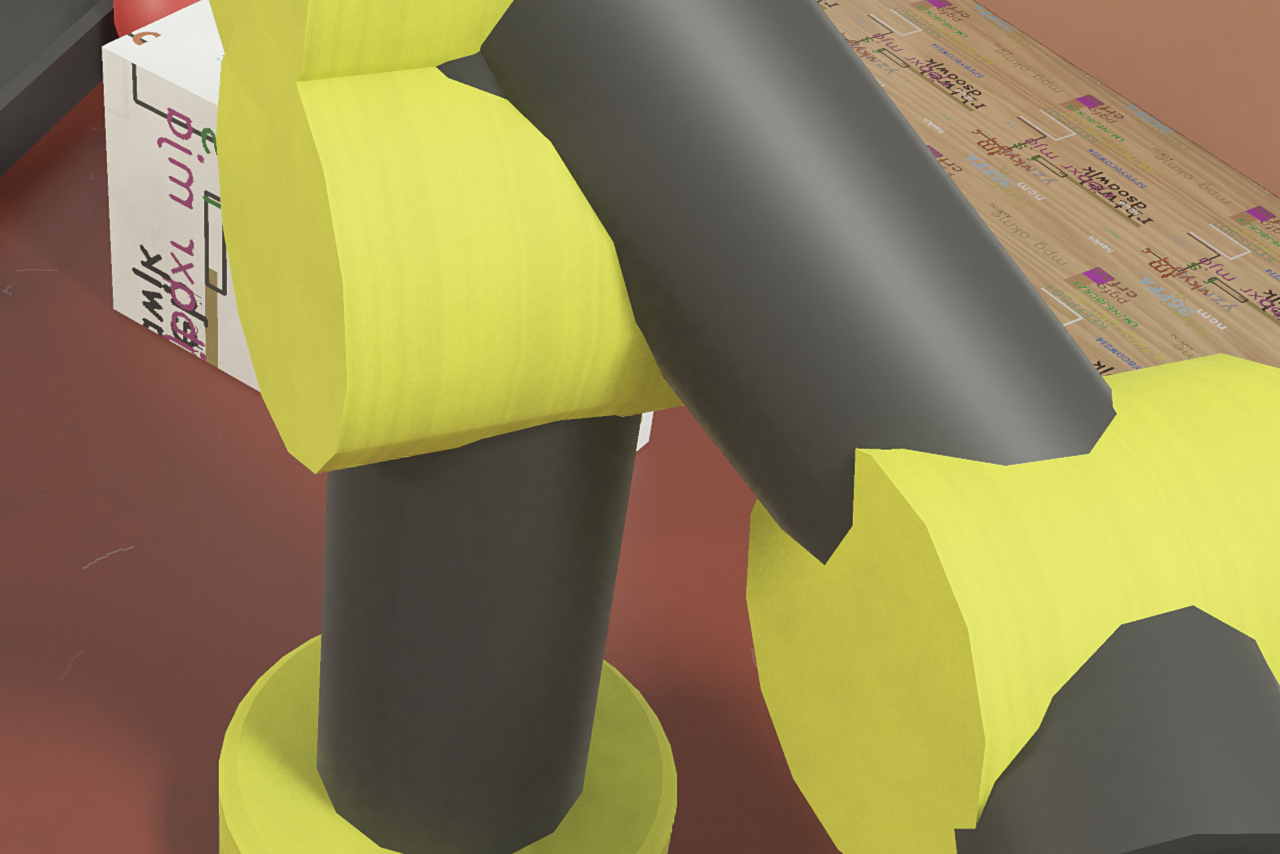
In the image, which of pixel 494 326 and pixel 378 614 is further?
pixel 378 614

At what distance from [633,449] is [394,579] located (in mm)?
54

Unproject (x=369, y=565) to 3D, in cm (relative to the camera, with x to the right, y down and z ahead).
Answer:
(-5.4, 2.8, 41.5)

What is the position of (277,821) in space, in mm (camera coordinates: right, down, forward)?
(-81, 88, 463)

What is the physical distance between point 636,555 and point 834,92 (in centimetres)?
26.5

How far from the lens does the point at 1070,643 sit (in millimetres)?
335

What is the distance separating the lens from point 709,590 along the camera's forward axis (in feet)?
1.94

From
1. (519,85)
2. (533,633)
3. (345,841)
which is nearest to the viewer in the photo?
(519,85)

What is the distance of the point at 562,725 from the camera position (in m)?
0.45

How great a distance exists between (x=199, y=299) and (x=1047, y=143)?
1829 mm

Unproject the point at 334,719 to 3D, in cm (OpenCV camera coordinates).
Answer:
(-6.6, 6.4, 45.3)

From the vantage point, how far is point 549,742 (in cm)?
44.7

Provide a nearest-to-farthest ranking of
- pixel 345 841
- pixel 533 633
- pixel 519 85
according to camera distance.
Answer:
pixel 519 85, pixel 533 633, pixel 345 841

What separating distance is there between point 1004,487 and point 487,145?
10.3 cm

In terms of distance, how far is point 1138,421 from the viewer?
362 mm

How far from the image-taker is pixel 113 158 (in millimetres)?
620

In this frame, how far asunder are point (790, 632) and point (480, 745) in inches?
3.36

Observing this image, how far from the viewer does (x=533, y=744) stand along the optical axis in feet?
1.46

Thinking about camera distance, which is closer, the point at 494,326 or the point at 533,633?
the point at 494,326

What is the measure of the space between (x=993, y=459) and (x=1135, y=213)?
6.456 ft

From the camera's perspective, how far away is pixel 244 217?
1.284ft

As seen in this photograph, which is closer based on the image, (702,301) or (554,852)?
(702,301)

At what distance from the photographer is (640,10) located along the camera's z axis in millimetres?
342
